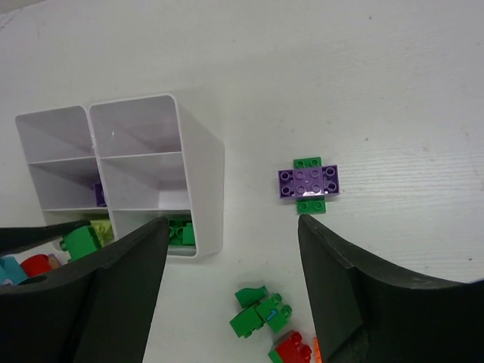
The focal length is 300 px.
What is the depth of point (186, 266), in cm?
37.5
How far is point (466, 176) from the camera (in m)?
0.31
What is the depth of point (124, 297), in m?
0.09
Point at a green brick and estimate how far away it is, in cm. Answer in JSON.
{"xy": [247, 321], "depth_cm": 31.3}
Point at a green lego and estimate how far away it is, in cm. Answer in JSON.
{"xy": [276, 314], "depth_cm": 30.6}
